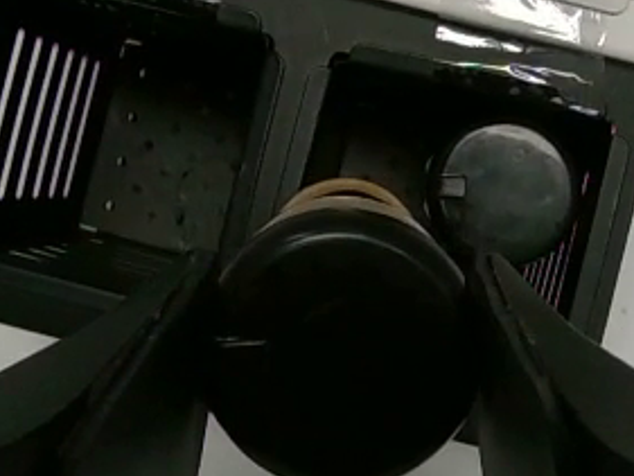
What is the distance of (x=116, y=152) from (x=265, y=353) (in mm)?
231

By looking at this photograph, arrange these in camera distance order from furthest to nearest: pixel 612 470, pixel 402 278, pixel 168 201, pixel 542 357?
pixel 168 201 > pixel 402 278 > pixel 542 357 > pixel 612 470

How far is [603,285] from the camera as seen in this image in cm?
22.6

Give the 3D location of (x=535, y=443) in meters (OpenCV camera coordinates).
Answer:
(0.022, 0.021, 0.089)

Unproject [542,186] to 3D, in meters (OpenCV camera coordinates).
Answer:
(0.058, -0.013, 0.225)

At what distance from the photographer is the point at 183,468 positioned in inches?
4.79

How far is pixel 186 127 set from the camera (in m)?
0.34

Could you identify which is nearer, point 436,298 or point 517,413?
point 517,413

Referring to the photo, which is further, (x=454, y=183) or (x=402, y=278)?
(x=454, y=183)

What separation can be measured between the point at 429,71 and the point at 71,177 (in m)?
0.15

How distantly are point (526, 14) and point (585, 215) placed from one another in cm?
5.5

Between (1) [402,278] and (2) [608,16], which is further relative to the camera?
(2) [608,16]

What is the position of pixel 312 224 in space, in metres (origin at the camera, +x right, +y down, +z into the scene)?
(0.000, -0.002, 0.126)

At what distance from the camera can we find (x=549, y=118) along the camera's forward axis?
22.9cm

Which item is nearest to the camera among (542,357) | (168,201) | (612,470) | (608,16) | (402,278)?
(612,470)

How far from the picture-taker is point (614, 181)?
224mm

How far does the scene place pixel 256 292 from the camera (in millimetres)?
126

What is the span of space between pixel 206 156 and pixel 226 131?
1.2cm

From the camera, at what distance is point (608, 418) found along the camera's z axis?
0.260 ft

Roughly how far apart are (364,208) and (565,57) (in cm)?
11.7

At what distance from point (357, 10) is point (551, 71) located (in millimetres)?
53

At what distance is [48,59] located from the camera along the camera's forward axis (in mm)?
278

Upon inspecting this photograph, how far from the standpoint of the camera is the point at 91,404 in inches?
3.43
